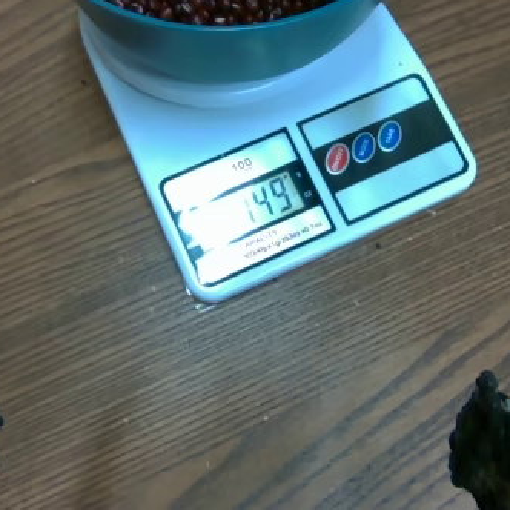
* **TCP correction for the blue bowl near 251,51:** Right: 0.3 inches; up: 2.1 inches
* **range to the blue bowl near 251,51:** 7.1 inches
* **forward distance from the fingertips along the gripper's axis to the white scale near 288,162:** 6.3 inches
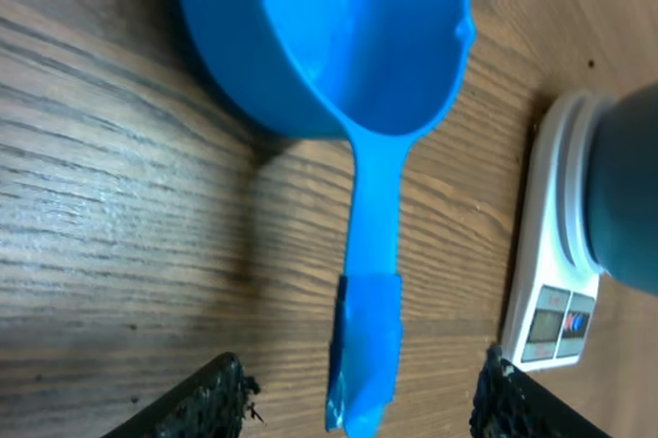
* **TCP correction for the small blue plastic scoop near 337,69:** Left: 0.4 inches; up: 2.3 inches
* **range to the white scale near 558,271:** 11.6 inches
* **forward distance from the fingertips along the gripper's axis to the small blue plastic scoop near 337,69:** 3.9 inches
